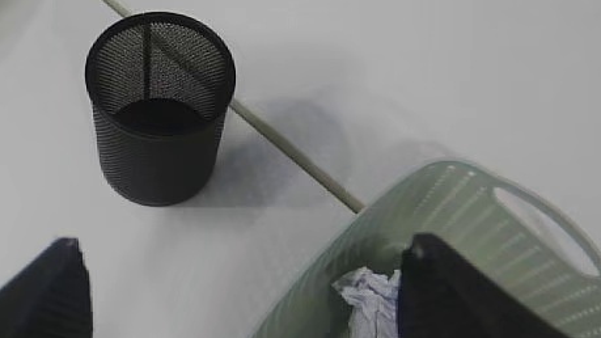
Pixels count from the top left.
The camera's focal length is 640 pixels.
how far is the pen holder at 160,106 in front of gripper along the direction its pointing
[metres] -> 0.309
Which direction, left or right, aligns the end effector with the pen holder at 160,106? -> left
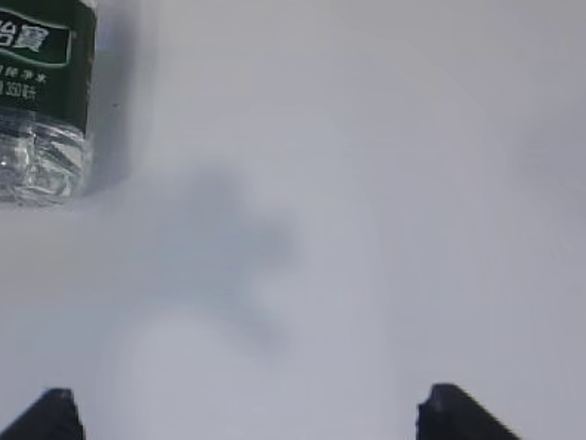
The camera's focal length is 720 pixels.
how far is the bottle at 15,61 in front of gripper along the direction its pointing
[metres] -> 0.197
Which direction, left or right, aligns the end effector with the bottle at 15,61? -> left
